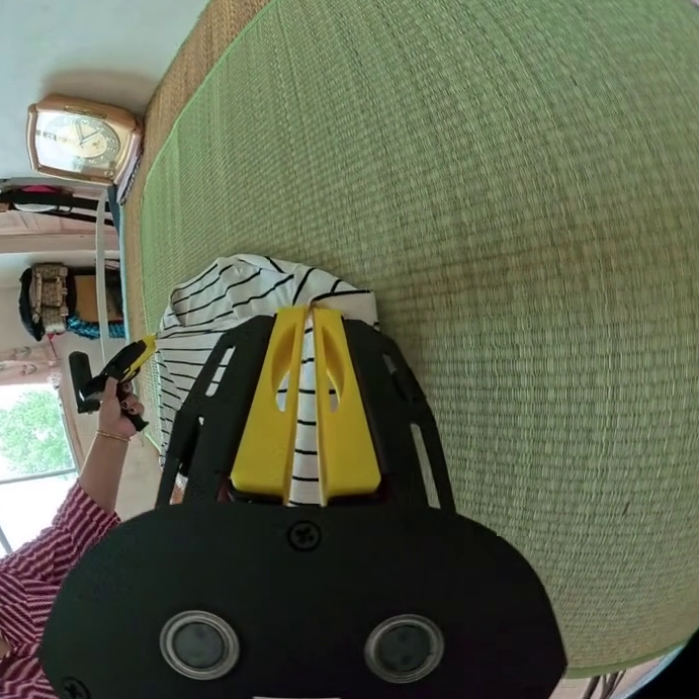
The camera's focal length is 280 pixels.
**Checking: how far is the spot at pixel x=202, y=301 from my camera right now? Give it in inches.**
Approximately 12.2 inches.

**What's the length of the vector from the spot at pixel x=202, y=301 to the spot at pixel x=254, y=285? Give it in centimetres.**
Approximately 12.4 centimetres.

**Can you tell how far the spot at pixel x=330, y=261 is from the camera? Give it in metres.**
Approximately 0.181 metres.

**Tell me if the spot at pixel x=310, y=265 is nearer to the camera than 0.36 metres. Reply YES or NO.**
YES.

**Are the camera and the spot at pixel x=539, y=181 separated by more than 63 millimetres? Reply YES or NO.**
YES.

